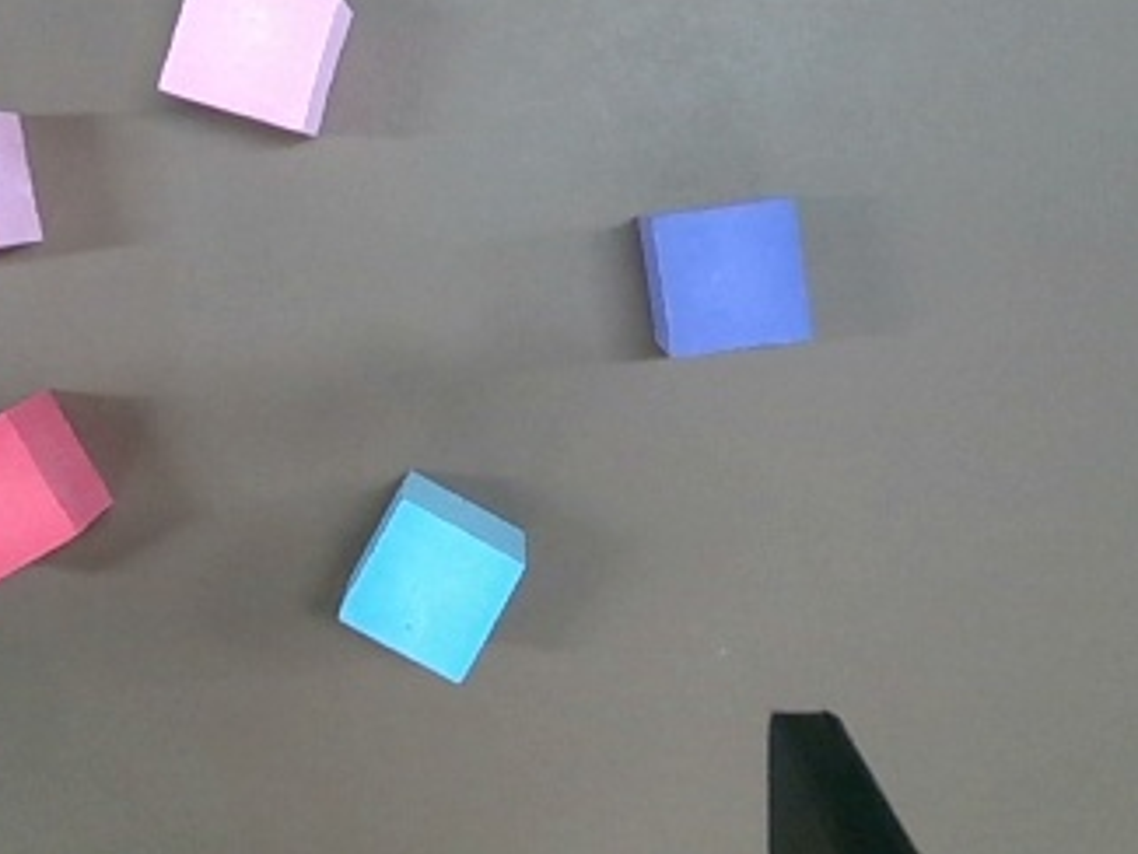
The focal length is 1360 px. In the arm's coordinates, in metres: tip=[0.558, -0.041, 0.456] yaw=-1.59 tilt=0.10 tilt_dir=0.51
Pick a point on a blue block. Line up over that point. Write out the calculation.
Blue block: at (439, 572)
Spot straight below the gripper: (476, 343)
Offset right in the picture: about -0.015 m
Offset up in the picture: about -0.090 m
Picture right, in the arm's axes = (cos(yaw), sin(yaw)) = (cos(-1.59), sin(-1.59)) = (-0.019, -1.000)
Picture up, in the arm's axes = (-sin(yaw), cos(yaw)) = (1.000, -0.019)
Move = offset right * picture right + offset up * picture up = -0.015 * (-0.019, -1.000) + (-0.090) * (1.000, -0.019) = (-0.090, 0.017) m
Target = tip + move = (0.558, -0.041) + (-0.090, 0.017) = (0.468, -0.024) m
Length of the move = sqrt((-0.090)^2 + 0.017^2) = 0.092 m
Lined up before moving (within 0.02 m)? 0.092 >= 0.02, so no
